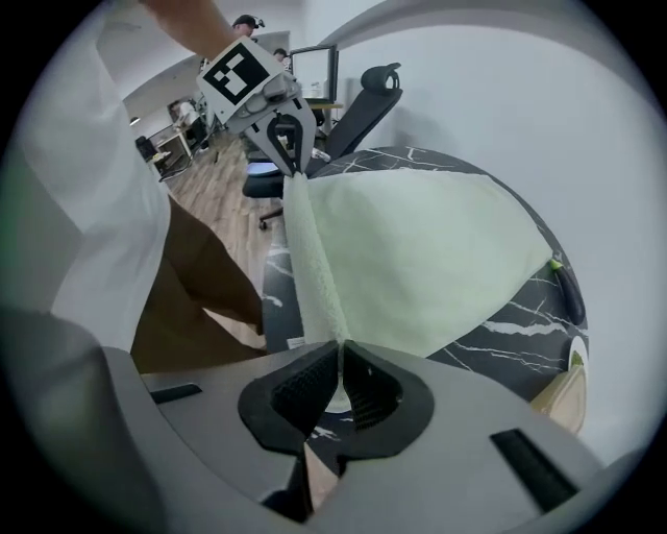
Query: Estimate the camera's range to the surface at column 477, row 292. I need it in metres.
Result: 0.157
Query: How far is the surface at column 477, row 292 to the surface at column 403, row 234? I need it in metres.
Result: 0.122
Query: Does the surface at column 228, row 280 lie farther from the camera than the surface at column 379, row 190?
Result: Yes
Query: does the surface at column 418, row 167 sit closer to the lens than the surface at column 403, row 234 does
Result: No
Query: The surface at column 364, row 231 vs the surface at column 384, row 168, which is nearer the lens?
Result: surface at column 364, row 231
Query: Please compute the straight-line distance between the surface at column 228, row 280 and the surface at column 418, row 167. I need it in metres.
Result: 0.549
